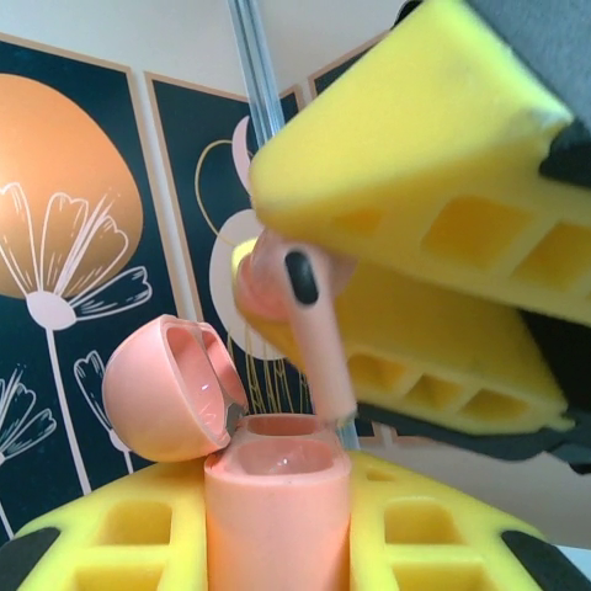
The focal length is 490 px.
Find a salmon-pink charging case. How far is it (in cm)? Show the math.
Position in the image: (175, 403)
Opposite edges: (140, 329), (204, 456)
Span in pixels = √((204 - 140)² + (456 - 329)²) = 142 px
Physical span ≈ 2.4 cm
Distance from the camera = focal length · physical span / span in pixels = 490 · 2.4 / 142 = 8.3 cm
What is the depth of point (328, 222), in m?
0.063
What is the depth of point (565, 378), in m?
0.088
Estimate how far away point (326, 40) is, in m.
0.791
